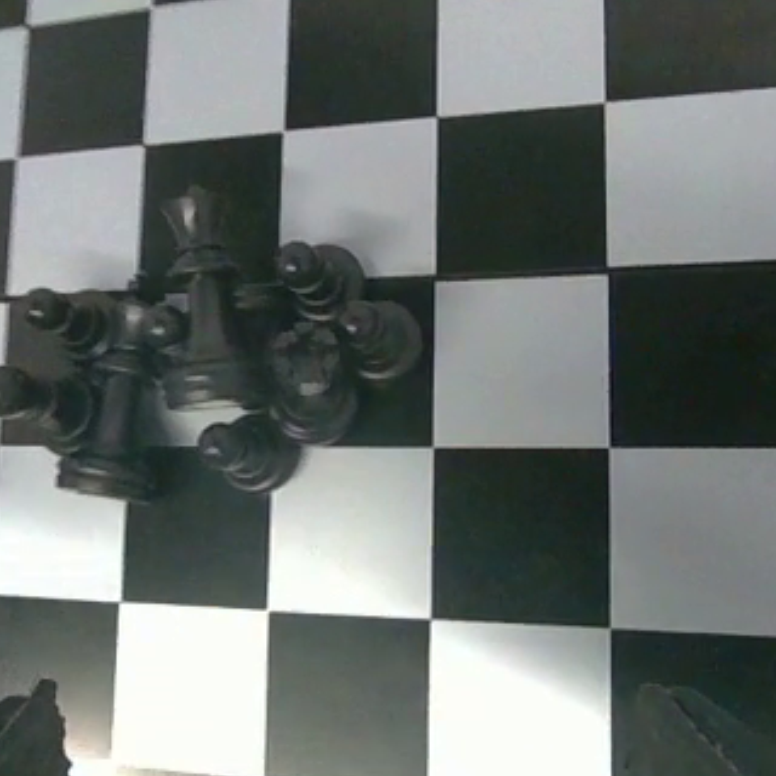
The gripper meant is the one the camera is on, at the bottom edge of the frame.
To get the tool pointing straight at the board at [558, 107], which way do I go and by how much? (Unit: inches) 1.6 inches right; 1.8 inches up
Is the black pawn at [246, 452] less than 1 inch from the gripper's fingertips? Yes or no? No
how far in front of the tool tip is the board at [558, 107], along the approach
(Unit: inches) 4.5 inches
